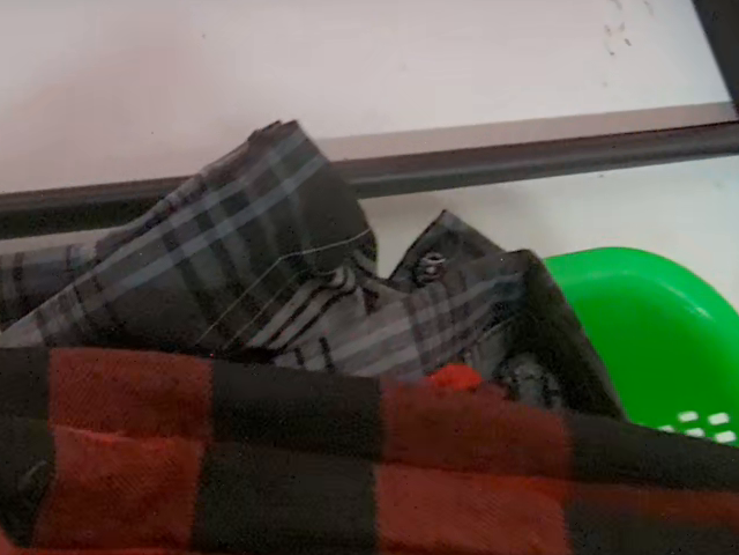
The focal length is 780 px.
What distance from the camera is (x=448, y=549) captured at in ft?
0.574

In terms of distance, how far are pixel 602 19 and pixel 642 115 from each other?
2.46 inches

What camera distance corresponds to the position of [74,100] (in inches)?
14.39

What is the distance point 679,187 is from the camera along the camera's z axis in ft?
1.705

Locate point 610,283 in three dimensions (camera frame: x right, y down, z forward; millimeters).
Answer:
(91, 4, 345)

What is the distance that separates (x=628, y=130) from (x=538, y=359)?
27.0cm

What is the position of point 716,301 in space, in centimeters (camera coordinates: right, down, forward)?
(13.5, 1.1, 36.2)

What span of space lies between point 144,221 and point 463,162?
0.233m

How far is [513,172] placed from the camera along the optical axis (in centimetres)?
43.7

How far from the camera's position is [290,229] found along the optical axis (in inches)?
8.78

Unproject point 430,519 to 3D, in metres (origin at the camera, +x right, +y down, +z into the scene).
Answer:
(0.012, 0.050, 0.177)

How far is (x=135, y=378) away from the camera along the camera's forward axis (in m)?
0.179

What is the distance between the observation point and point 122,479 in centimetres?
16.1

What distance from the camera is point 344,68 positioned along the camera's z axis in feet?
1.452

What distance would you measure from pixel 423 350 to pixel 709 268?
0.306 metres

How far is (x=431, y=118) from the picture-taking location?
457 mm

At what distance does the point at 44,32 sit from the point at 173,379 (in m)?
0.262
